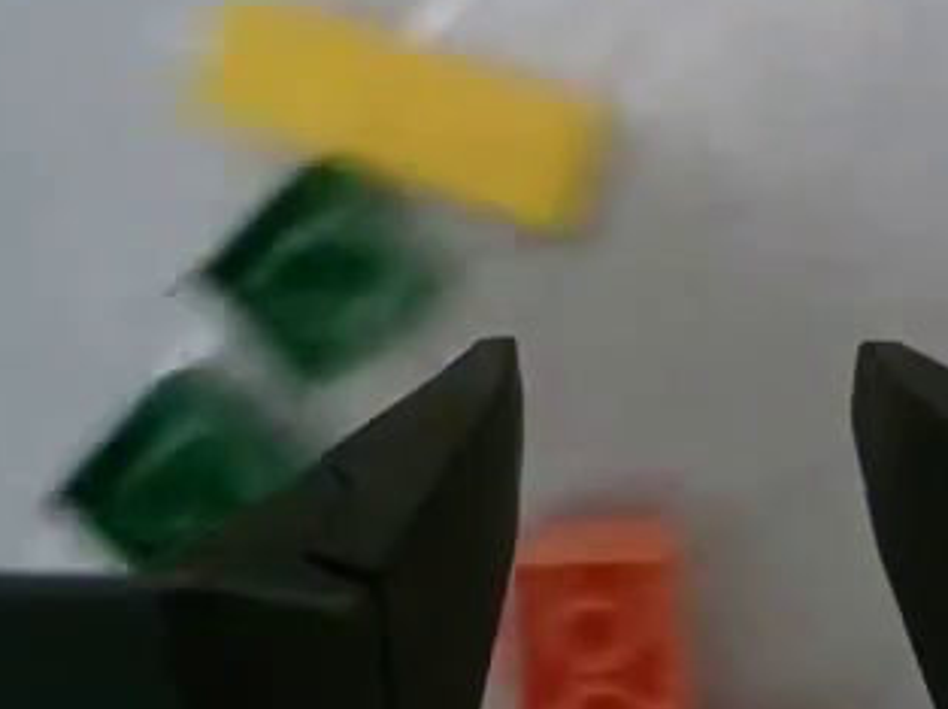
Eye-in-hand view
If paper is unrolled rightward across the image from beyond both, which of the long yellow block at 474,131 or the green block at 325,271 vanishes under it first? The green block
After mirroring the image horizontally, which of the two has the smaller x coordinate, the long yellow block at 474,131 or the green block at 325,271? The long yellow block
